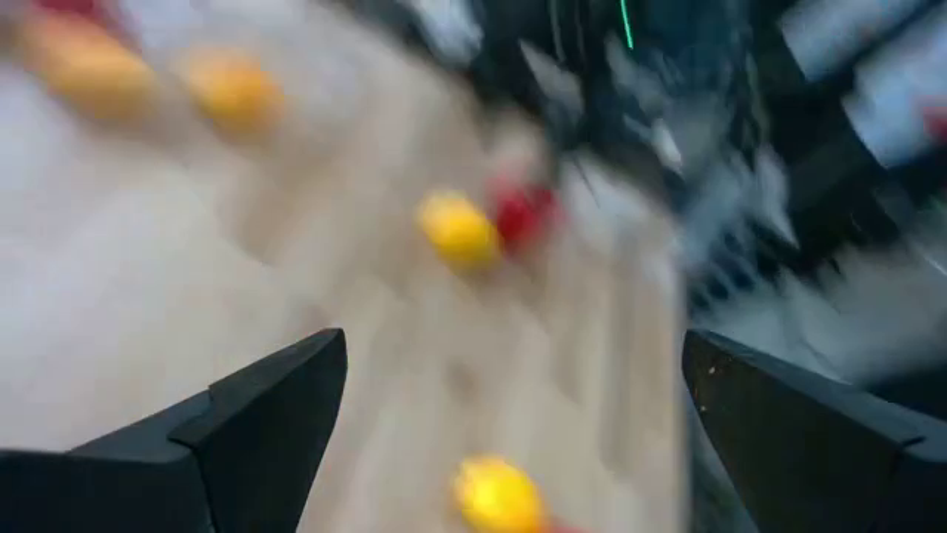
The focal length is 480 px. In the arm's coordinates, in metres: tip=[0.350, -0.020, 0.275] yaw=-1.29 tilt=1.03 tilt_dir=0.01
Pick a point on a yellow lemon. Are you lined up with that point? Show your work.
Yellow lemon: pixel (459, 228)
Where the gripper would land if it went straight down: (317, 525)
Error right in the image ≈ 0.079 m
Error up in the image ≈ 0.256 m
Image right, in the arm's axes = (cos(yaw), sin(yaw)) = (cos(-1.29), sin(-1.29)) = (0.277, -0.961)
Image up, in the arm's axes = (-sin(yaw), cos(yaw)) = (0.961, 0.277)
Move = error right × image right + error up × image up = 0.079 × (0.277, -0.961) + 0.256 × (0.961, 0.277) = (0.268, -0.005) m
Target = tip + move = (0.350, -0.020) + (0.268, -0.005) = (0.618, -0.025) m
Distance to move = √(0.268² + (-0.005)²) = 0.268 m
Lined up (within 0.02 m)? 0.268 ≥ 0.02, so no
